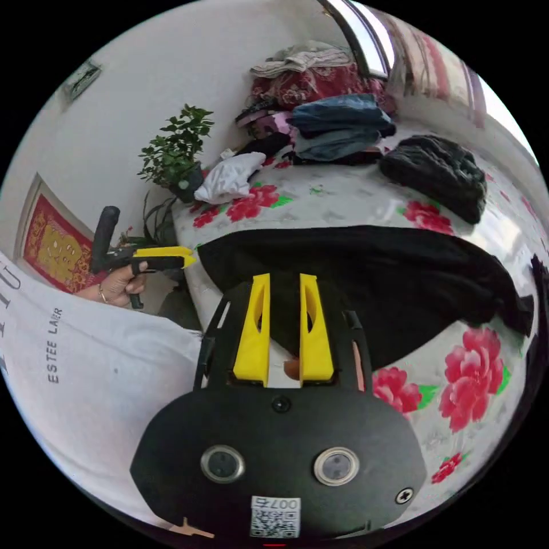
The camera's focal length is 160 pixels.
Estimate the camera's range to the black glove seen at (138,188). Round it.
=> I don't see the black glove anywhere in the frame.
Find the depth of the surface at (402,217). Round it.
=> Roughly 36 centimeters.
Estimate the camera's range to the white cloth seen at (231,178). Round it.
=> Roughly 61 centimeters.
Does the surface at (380,325) sit beyond the 20 centimeters mark from the camera?
=> Yes.
